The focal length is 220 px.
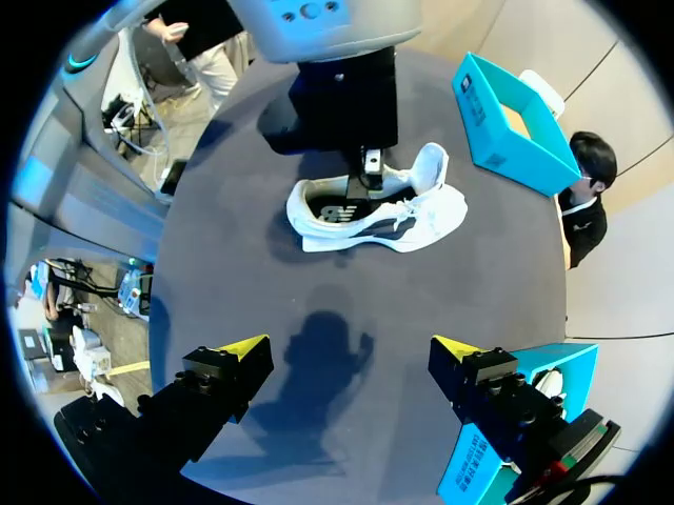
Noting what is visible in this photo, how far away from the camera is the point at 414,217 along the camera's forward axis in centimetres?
30.6

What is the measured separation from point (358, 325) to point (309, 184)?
0.716 ft

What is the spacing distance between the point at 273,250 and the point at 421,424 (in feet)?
1.33

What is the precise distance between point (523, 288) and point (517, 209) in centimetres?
18.5

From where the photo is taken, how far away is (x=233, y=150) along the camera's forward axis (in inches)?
14.85

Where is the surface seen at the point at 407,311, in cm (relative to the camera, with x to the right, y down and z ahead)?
(9.0, 8.6, 34.3)

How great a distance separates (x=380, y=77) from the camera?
9.1 cm

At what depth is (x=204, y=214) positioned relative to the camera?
347 mm

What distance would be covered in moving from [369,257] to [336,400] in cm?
24.2

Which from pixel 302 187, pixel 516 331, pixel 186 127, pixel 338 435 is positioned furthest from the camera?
pixel 186 127

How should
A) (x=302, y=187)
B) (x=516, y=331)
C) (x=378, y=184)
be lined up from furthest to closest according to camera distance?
(x=516, y=331), (x=302, y=187), (x=378, y=184)

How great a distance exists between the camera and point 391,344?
0.33m

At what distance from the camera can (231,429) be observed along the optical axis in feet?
0.89

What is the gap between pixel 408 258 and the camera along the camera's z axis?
360 mm

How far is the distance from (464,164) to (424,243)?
235 millimetres

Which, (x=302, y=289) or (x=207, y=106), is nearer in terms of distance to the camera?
(x=302, y=289)

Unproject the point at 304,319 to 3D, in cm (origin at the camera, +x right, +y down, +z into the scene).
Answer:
(-7.1, 9.3, 32.8)

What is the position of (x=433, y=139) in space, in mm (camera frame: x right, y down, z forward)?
(183, -267, 420)

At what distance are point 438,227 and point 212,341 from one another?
1.365 feet

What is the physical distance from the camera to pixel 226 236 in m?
0.34

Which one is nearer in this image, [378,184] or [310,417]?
[378,184]

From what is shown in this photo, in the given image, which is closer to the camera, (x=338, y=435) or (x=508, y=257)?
(x=338, y=435)

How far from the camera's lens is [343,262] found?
1.151 feet
